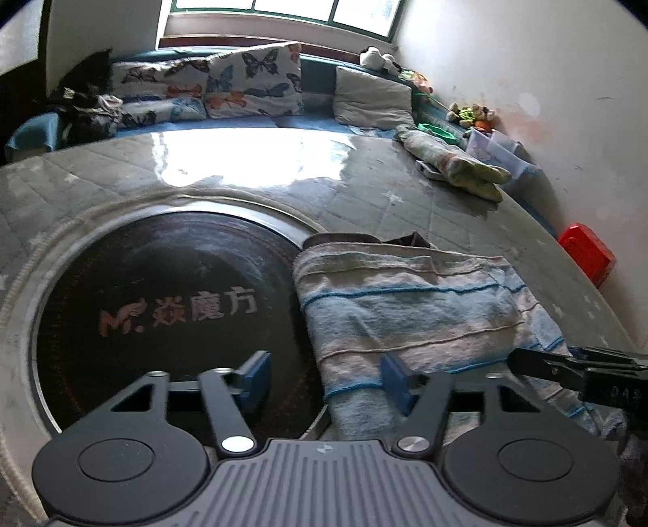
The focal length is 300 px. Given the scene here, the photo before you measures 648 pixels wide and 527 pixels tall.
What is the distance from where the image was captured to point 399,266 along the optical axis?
0.215 m

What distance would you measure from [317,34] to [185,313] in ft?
8.944

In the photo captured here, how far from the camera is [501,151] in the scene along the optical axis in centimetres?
137.4

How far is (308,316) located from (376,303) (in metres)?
0.043

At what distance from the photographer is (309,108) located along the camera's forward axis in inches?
66.33

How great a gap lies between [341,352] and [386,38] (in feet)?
10.440

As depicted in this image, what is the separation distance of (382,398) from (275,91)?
1796mm

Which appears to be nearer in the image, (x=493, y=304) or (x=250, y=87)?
(x=493, y=304)

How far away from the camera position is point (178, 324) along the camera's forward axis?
0.178 meters

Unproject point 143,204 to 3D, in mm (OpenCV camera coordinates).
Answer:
(-178, -79, 246)

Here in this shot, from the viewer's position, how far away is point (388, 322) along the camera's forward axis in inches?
7.02

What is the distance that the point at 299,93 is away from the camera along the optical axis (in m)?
1.544

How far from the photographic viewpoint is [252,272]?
223mm

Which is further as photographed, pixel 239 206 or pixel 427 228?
pixel 427 228

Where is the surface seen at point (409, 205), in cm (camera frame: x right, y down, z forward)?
(10.1, -9.9, 35.4)

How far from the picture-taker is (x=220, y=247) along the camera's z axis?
234 mm

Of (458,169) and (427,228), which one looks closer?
(427,228)

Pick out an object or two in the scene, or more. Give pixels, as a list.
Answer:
- red stool (587, 251)
- dark round glass plate (162, 292)
